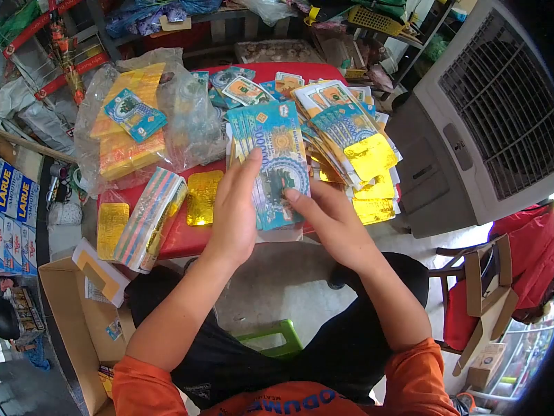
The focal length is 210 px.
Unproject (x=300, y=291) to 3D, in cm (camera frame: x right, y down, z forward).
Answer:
(9.7, 32.4, 79.2)

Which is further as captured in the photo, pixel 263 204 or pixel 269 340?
pixel 269 340

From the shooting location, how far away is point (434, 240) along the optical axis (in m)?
0.967

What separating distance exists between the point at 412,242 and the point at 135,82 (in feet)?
4.141

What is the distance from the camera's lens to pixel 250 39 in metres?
0.925

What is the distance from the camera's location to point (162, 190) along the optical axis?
27.1 cm

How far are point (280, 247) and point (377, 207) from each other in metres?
0.486

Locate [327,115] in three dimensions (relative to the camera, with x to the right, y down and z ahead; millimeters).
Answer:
(94, -163, 351)

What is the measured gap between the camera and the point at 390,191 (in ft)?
1.218

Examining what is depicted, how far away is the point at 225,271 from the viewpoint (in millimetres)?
226

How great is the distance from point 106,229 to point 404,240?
1.144 meters

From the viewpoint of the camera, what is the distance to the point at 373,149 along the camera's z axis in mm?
343

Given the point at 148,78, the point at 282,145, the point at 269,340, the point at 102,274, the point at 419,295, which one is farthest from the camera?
the point at 269,340

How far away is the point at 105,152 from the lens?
26.9 cm

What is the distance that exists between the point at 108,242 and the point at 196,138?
24.0cm

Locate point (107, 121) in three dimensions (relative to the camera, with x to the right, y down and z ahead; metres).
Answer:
(-0.315, -0.167, 0.284)

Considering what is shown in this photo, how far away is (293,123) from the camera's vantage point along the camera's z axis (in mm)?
234

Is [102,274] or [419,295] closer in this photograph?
[419,295]

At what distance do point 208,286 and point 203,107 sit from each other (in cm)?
31.2

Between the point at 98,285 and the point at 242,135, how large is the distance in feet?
1.943

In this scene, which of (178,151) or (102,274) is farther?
(102,274)

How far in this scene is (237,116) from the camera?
22.5 cm

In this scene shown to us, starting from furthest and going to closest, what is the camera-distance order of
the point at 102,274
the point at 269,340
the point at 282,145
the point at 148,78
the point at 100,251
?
the point at 269,340, the point at 102,274, the point at 148,78, the point at 100,251, the point at 282,145
